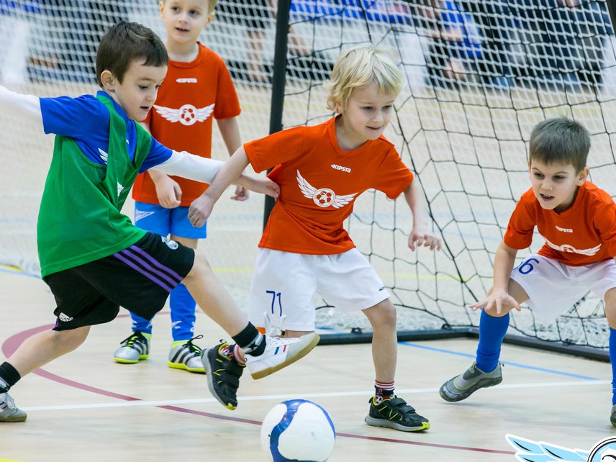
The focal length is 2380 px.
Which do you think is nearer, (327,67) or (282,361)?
(282,361)

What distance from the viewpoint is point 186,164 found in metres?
7.74

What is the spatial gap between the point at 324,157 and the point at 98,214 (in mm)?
1015

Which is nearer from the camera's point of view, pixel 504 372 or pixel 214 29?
pixel 504 372

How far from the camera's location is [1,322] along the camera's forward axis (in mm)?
10580

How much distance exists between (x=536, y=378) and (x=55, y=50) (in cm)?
1087

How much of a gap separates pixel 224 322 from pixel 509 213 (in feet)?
31.9

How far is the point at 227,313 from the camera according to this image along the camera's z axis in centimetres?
729

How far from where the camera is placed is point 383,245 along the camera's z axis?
1494cm

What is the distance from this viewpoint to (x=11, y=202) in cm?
1716

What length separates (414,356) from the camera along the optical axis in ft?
32.7

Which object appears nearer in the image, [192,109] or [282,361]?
[282,361]

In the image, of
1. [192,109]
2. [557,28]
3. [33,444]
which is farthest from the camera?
[557,28]

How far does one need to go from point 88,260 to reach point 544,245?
6.77 feet

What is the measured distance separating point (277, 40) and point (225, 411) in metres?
2.42

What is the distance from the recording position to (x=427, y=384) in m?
8.97

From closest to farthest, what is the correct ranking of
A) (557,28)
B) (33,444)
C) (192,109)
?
(33,444)
(192,109)
(557,28)

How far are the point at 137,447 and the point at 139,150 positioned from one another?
1023 millimetres

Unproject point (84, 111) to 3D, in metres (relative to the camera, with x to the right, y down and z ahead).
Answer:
(-0.66, -0.35, 7.03)

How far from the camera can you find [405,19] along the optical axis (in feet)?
47.2

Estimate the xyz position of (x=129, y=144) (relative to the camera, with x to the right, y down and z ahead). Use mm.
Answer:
(-549, -267, 7323)

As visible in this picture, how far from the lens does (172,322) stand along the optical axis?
30.9 feet

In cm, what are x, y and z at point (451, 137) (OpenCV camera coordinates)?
(112, -73, 1852)
